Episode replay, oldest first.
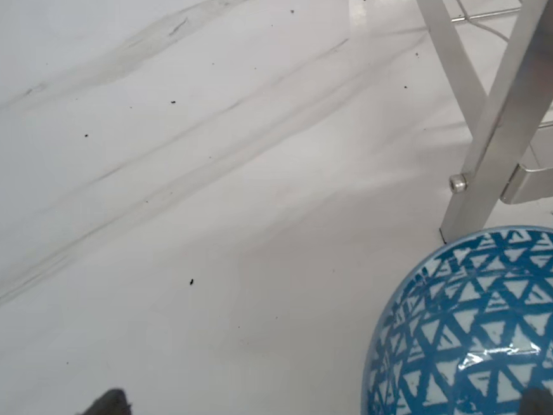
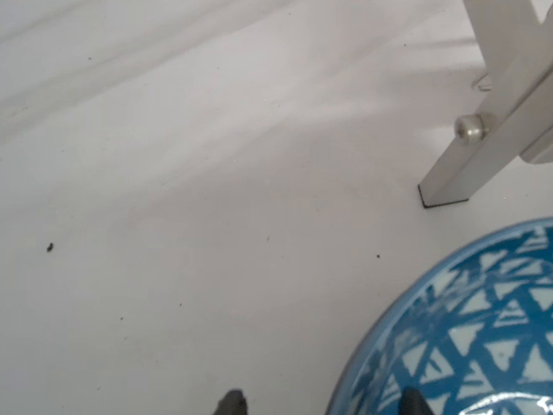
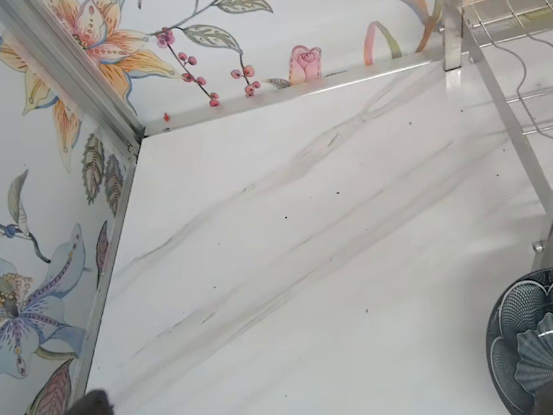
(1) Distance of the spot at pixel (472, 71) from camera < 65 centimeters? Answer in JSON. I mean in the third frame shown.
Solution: {"answer": true}
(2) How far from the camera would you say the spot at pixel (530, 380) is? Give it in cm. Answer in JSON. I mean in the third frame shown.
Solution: {"answer_cm": 30.1}
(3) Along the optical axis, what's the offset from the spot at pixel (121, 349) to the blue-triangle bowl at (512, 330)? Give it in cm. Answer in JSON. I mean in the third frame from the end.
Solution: {"answer_cm": -6.7}
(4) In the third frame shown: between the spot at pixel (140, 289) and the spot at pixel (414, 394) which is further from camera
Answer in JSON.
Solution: {"answer": "spot at pixel (140, 289)"}
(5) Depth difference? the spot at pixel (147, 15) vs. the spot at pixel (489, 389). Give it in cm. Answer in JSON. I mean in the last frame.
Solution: {"answer_cm": 20.3}
